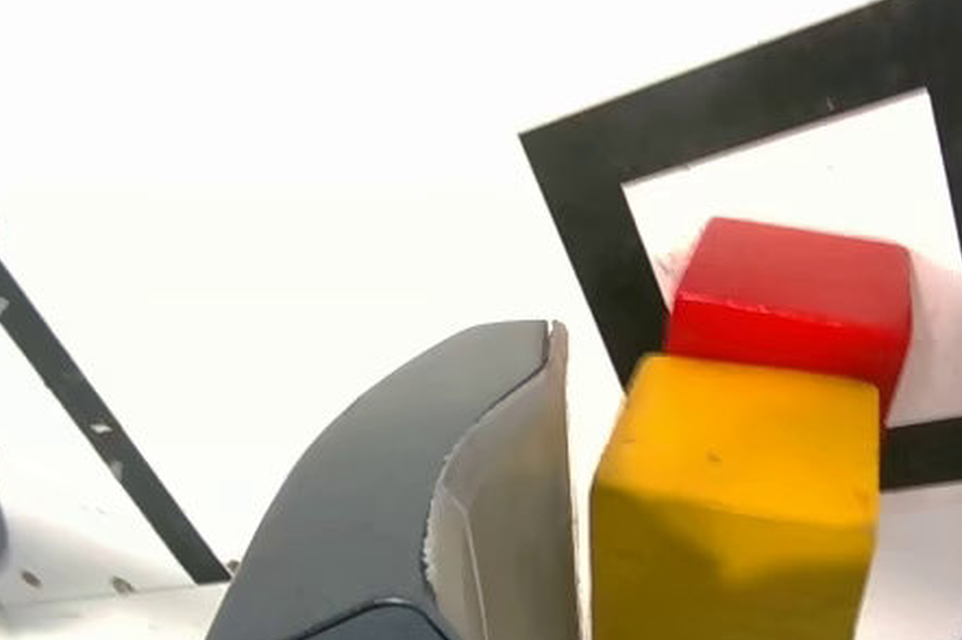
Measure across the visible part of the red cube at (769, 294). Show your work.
Actual size ~ 4.1 cm
Edge pixels: (683, 267), (910, 338)
Apparent size = sqrt((910 - 683)**2 + (338 - 267)**2) = 238 px
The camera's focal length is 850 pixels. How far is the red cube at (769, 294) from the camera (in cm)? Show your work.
Depth = focal length * actual size / apparent size = 850 * 4.1 / 238 = 14.6 cm
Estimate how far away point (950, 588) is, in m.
0.211
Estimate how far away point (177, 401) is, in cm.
26.1
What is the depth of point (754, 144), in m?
0.168
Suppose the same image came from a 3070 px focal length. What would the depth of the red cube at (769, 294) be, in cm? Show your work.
Depth = focal length * actual size / apparent size = 3070 * 4.1 / 238 = 52.9 cm
